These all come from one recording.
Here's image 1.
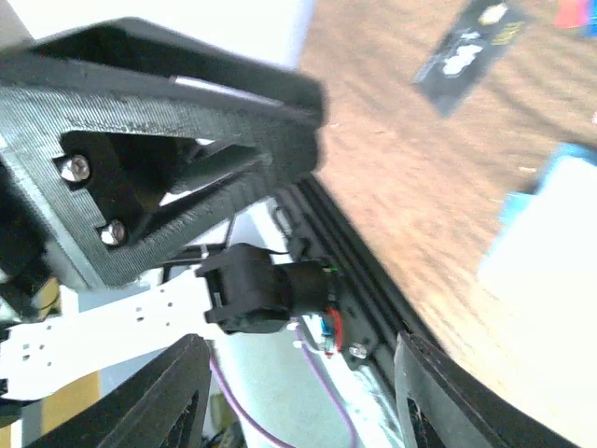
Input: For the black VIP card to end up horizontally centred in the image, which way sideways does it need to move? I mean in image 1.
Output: left
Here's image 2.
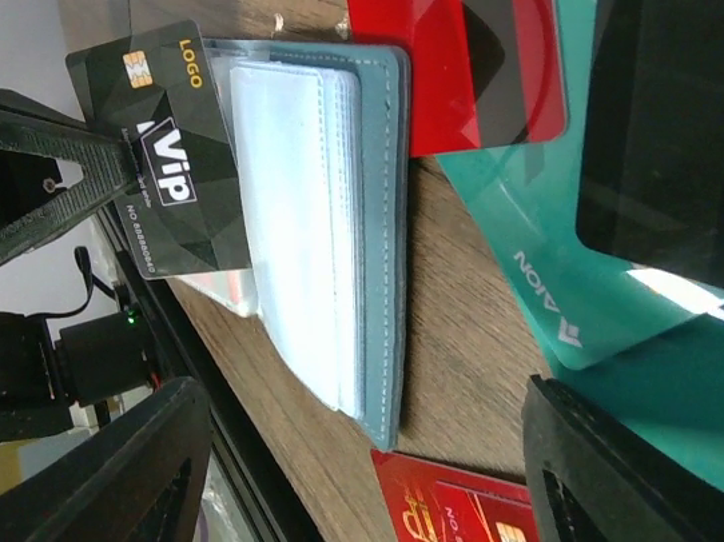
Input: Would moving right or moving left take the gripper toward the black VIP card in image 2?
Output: left
